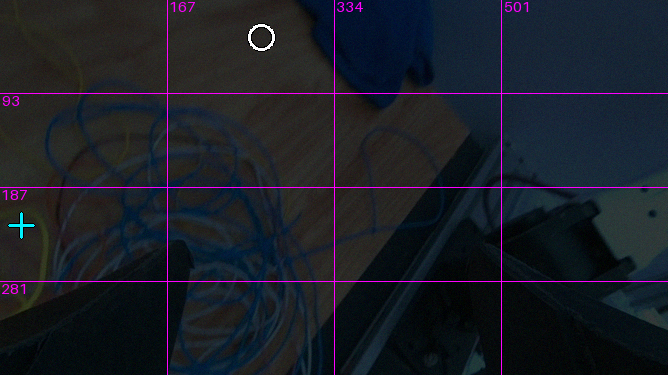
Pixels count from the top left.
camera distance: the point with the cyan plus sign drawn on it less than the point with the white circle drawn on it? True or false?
True.
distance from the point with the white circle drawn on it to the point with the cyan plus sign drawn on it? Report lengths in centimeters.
28.5 centimeters.
